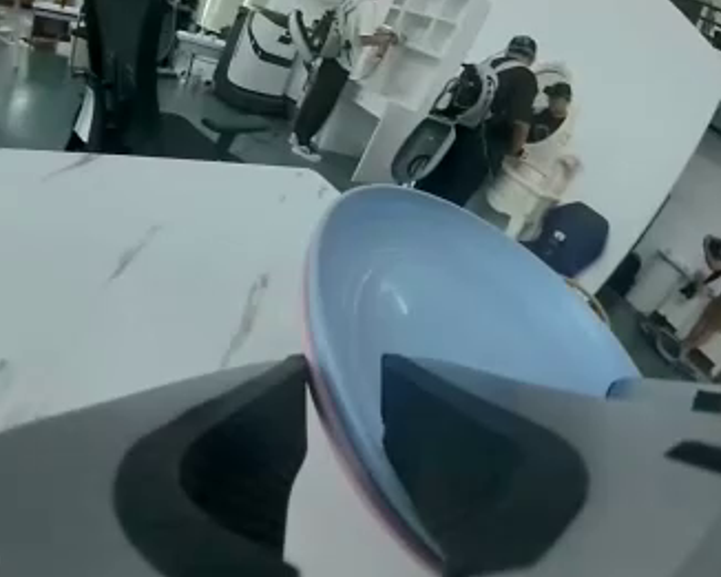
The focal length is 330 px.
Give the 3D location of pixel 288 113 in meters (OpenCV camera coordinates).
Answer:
(-0.786, -1.880, 3.228)

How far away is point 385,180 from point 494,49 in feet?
4.800

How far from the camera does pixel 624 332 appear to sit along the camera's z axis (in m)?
3.058

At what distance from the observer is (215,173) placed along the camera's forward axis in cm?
43.3

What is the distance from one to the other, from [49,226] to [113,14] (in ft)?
2.533

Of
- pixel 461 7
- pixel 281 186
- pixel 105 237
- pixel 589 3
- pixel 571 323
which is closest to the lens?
pixel 571 323

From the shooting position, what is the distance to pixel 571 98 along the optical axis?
184.0cm

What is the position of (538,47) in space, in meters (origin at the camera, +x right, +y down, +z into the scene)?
(1.378, -1.687, 1.888)

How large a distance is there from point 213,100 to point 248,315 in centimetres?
347.7

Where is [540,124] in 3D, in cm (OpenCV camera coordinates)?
(130.5, -108.3, 201.5)

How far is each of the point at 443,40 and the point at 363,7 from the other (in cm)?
76.2

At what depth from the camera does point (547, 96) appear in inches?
75.68

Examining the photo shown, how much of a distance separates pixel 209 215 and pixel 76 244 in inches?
6.00

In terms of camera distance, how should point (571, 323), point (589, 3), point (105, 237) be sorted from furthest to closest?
point (589, 3) > point (105, 237) > point (571, 323)

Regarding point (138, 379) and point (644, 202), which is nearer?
point (138, 379)

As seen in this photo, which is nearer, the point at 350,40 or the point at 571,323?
the point at 571,323

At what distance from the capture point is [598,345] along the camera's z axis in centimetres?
18.1

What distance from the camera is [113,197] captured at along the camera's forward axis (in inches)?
11.59

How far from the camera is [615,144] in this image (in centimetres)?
173.9

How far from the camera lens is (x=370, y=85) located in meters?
2.771

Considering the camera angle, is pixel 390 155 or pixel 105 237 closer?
pixel 105 237

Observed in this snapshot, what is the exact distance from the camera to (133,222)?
0.953 ft

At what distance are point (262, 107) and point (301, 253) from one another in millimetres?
3307
